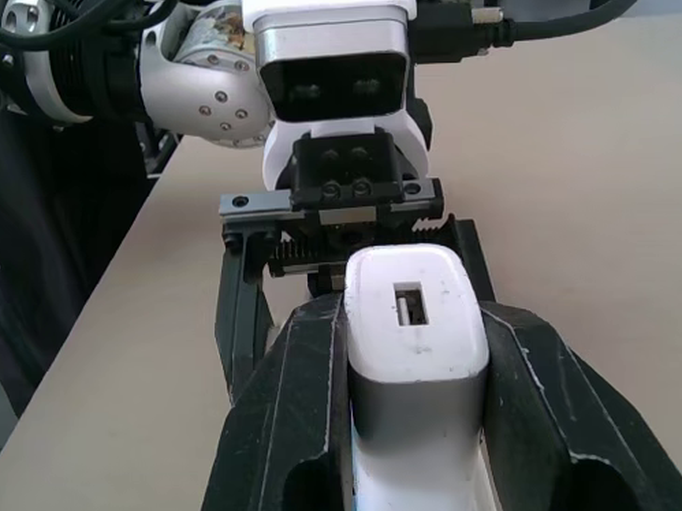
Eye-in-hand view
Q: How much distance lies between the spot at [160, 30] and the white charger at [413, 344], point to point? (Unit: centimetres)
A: 22
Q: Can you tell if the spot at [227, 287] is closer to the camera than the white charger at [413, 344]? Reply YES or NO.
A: NO
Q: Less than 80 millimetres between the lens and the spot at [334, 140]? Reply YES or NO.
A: NO
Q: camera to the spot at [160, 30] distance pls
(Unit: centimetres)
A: 24
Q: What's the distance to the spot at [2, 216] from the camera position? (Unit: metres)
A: 0.80
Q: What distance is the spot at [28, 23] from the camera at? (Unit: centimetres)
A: 24
